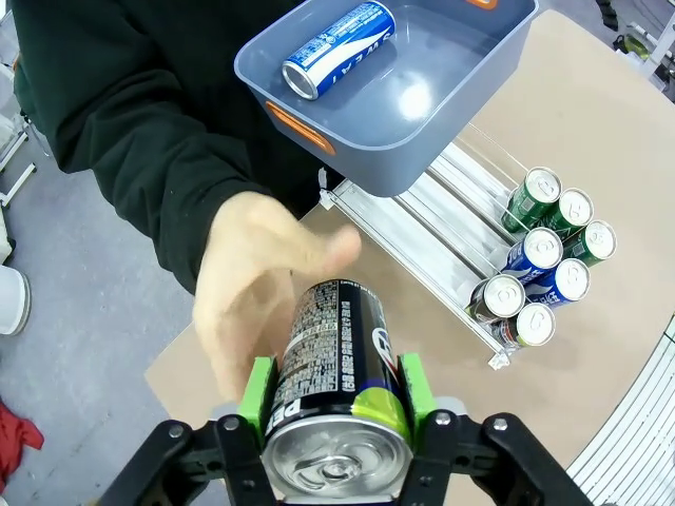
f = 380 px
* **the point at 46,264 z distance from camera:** 169 centimeters
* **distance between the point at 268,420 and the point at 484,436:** 7 centimeters
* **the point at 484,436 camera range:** 10 centimeters
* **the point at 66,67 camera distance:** 30 centimeters
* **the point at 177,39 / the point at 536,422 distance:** 71 centimeters
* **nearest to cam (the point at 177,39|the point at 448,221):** the point at 177,39
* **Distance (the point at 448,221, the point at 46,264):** 214 centimeters
